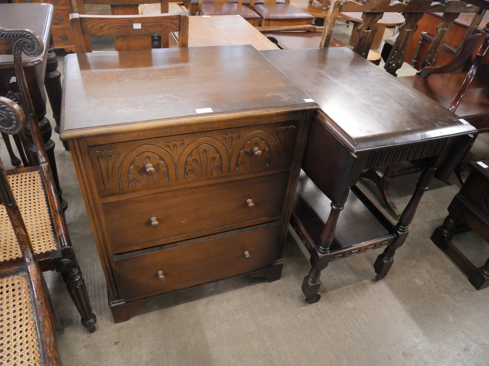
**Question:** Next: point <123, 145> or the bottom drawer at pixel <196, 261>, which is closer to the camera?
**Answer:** point <123, 145>

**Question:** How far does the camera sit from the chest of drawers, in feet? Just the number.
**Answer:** 4

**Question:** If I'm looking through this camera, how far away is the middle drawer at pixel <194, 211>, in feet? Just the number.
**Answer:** 4

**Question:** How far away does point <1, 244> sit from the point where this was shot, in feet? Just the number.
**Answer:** 4

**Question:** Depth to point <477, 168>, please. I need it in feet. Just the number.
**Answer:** 6

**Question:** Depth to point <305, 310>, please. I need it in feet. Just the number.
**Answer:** 5

